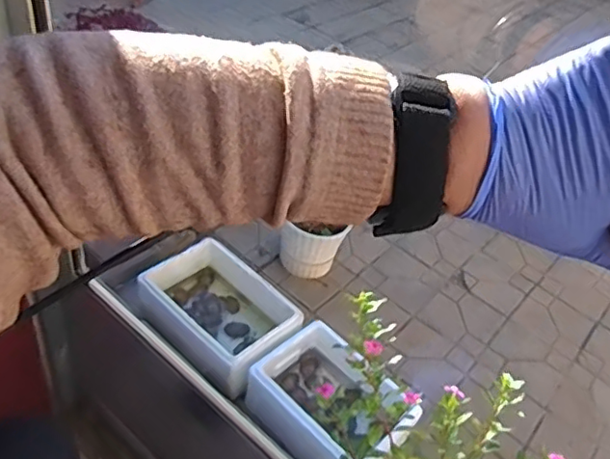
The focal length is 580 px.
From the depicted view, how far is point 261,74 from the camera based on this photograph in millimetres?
238

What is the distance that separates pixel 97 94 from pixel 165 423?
3.188ft

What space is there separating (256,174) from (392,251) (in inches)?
71.25

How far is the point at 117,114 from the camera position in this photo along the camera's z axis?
0.747ft

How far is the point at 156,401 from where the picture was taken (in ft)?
3.646

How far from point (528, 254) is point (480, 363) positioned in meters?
0.568

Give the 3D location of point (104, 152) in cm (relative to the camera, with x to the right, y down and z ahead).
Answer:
(-7.9, -3.0, 22.9)

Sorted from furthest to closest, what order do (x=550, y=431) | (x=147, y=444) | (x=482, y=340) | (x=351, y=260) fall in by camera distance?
(x=351, y=260), (x=482, y=340), (x=550, y=431), (x=147, y=444)

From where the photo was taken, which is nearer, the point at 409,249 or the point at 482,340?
the point at 482,340

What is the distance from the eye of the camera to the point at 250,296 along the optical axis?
1682 millimetres

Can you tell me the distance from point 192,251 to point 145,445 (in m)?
0.719

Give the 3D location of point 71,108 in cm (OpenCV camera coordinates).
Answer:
(-9.0, -4.7, 22.6)

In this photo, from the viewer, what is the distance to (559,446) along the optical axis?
1604 millimetres

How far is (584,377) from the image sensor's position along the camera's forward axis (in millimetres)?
1759

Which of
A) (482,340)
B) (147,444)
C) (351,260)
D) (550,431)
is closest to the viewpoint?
(147,444)

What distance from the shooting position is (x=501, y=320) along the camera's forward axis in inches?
73.70

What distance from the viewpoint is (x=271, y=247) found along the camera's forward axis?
6.520ft

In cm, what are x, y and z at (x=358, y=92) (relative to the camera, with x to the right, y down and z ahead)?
(2.2, -5.7, 23.8)

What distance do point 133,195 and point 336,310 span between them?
165.0cm

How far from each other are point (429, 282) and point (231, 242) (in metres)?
0.685

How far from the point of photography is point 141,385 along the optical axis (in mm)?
1133

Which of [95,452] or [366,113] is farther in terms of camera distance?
[95,452]

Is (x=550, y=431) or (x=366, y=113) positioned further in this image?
(x=550, y=431)
